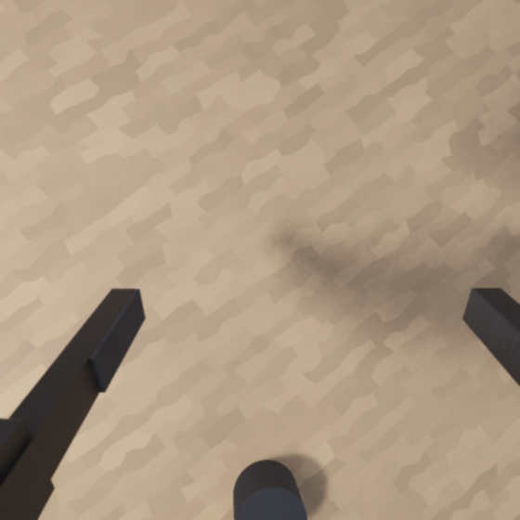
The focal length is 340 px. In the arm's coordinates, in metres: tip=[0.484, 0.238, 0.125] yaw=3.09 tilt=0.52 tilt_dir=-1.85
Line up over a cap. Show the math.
Cap: pixel (267, 493)
Spot straight below the gripper: (263, 289)
Error right in the picture ≈ -0.001 m
Error up in the picture ≈ -0.114 m
Picture right, in the arm's axes = (cos(yaw), sin(yaw)) = (cos(3.09), sin(3.09)) = (-0.999, 0.052)
Picture up, in the arm's axes = (-sin(yaw), cos(yaw)) = (-0.052, -0.999)
Move = error right × picture right + error up × picture up = -0.001 × (-0.999, 0.052) + (-0.114) × (-0.052, -0.999) = (0.007, 0.114) m
New position = tip + move = (0.484, 0.238) + (0.007, 0.114) = (0.491, 0.352) m
Distance to move = √(0.007² + 0.114²) = 0.114 m
Already lined up (within 0.02 m)? 0.114 ≥ 0.02, so no
